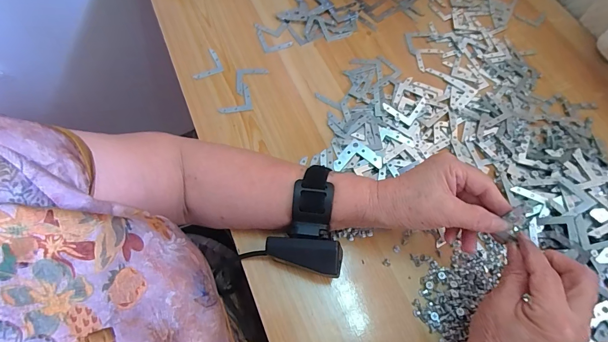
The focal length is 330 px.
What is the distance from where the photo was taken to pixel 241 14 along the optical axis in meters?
0.48

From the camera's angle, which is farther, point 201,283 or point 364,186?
point 364,186

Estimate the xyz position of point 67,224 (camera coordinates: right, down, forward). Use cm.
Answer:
(-12.1, 2.7, 16.8)

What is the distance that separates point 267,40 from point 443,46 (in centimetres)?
25.5

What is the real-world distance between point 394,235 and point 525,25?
0.42 metres

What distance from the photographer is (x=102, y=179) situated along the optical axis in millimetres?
234

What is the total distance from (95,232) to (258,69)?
1.023ft

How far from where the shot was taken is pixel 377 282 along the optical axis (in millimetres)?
333

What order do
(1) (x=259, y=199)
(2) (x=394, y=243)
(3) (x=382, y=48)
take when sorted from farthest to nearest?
(3) (x=382, y=48) → (2) (x=394, y=243) → (1) (x=259, y=199)

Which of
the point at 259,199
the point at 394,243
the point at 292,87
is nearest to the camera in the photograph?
the point at 259,199

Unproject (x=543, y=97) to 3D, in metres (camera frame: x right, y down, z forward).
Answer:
(0.324, -0.100, 0.447)

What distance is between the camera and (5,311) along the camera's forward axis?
135 millimetres

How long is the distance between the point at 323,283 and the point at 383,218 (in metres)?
0.10

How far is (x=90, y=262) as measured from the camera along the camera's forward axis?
17.3cm

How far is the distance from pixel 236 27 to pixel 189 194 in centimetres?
28.2

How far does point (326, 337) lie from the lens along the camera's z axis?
12.06 inches

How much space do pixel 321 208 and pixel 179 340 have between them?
14.7 cm

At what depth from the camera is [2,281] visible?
0.465ft

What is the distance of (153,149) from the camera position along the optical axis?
0.938 ft

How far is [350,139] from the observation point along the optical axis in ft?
1.29

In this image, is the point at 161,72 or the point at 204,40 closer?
the point at 204,40

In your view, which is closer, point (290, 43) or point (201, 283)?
point (201, 283)

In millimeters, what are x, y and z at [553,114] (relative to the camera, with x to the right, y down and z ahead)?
(326, -74, 431)
